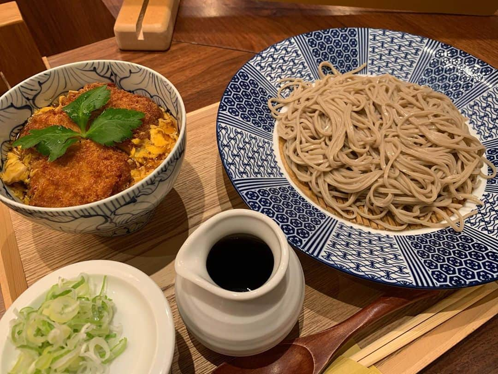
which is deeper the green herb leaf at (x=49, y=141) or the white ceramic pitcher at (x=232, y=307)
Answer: green herb leaf
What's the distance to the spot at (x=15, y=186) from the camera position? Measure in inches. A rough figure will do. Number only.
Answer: 14
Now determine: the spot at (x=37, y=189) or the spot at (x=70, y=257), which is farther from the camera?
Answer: spot at (x=70, y=257)
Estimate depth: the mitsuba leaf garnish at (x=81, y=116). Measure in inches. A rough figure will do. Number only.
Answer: 14
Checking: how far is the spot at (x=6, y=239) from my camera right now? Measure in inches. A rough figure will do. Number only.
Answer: 16
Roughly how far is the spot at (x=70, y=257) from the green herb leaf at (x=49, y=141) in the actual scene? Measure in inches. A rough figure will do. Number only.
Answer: 4
